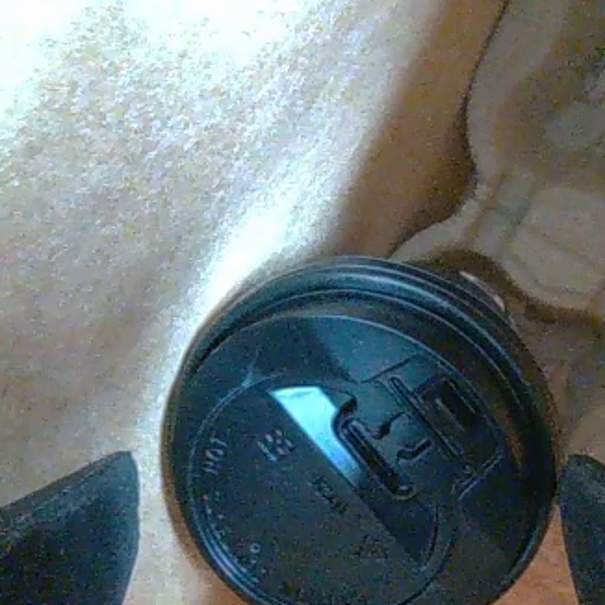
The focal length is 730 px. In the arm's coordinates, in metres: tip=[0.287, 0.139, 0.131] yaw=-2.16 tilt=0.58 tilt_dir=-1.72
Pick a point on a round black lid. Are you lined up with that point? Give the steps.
Round black lid: at (357, 438)
Spot straight below the gripper: (348, 474)
Error right in the image ~ 0.000 m
Error up in the image ~ 0.012 m
Image right, in the arm's axes = (cos(yaw), sin(yaw)) = (cos(-2.16), sin(-2.16)) = (-0.556, -0.831)
Image up, in the arm's axes = (-sin(yaw), cos(yaw)) = (0.831, -0.556)
Move = error right * image right + error up * image up = 0.000 * (-0.556, -0.831) + 0.012 * (0.831, -0.556) = (0.010, -0.007) m
Target = tip + move = (0.287, 0.139) + (0.010, -0.007) = (0.297, 0.132) m
Length of the move = sqrt(0.010**2 + (-0.007)**2) = 0.012 m
Lined up (within 0.02 m)? 0.012 < 0.02, so yes
